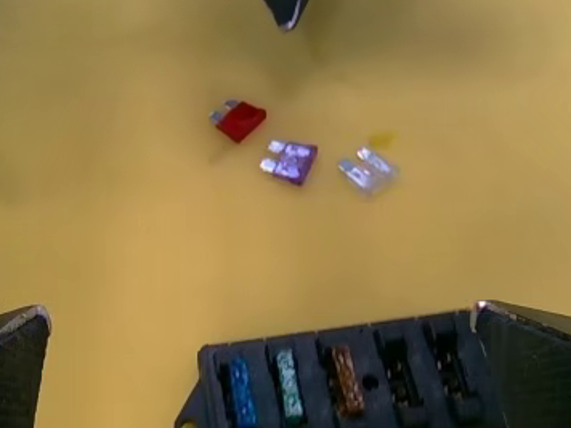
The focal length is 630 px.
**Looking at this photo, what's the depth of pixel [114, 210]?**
23.1cm

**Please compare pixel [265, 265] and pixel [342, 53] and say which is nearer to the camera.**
Pixel [265, 265]

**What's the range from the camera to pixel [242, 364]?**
17.4cm

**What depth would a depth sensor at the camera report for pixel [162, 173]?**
24.3cm

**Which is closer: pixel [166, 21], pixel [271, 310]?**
Pixel [271, 310]

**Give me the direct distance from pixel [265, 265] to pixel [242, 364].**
5.8cm

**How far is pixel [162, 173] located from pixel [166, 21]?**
8.4cm

